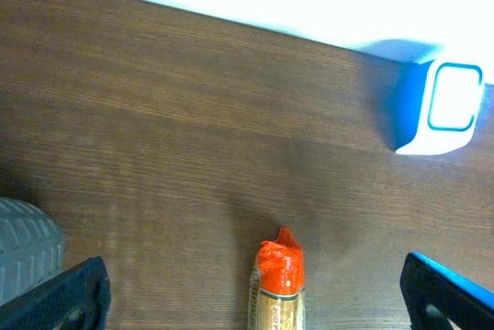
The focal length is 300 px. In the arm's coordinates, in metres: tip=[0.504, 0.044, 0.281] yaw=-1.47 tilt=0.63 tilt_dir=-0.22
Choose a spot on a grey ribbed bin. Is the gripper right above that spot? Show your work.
Grey ribbed bin: pixel (12, 235)
Where the gripper would land: (204, 223)
Offset right in the image ≈ -0.155 m
Offset up in the image ≈ -0.003 m
Image right, in the arm's axes = (cos(yaw), sin(yaw)) = (cos(-1.47), sin(-1.47)) = (0.101, -0.995)
Image up, in the arm's axes = (-sin(yaw), cos(yaw)) = (0.995, 0.101)
Move = offset right * image right + offset up * image up = -0.155 * (0.101, -0.995) + (-0.003) * (0.995, 0.101) = (-0.019, 0.154) m
Target = tip + move = (0.504, 0.044) + (-0.019, 0.154) = (0.485, 0.198) m
Length of the move = sqrt((-0.019)^2 + 0.154^2) = 0.155 m
Lined up (within 0.02 m)? 0.155 >= 0.02, so no
